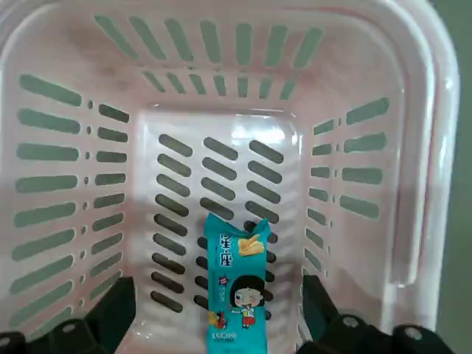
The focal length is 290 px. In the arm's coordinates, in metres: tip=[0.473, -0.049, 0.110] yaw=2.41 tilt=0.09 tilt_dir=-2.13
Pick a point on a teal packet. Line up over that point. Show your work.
Teal packet: pixel (237, 276)
Where the gripper would land: (227, 245)
Gap right in the image ≈ 0.007 m
Gap up in the image ≈ -0.026 m
Image right, in the arm's axes = (cos(yaw), sin(yaw)) = (cos(2.41), sin(2.41)) = (-0.744, 0.668)
Image up, in the arm's axes = (-sin(yaw), cos(yaw)) = (-0.668, -0.744)
Move = gap right · image right + gap up · image up = 0.007 · (-0.744, 0.668) + (-0.026) · (-0.668, -0.744) = (0.012, 0.024) m
Target = tip + move = (0.473, -0.049) + (0.012, 0.024) = (0.485, -0.025) m
Distance to move = √(0.012² + 0.024²) = 0.027 m
Already lined up (within 0.02 m)? 0.027 ≥ 0.02, so no
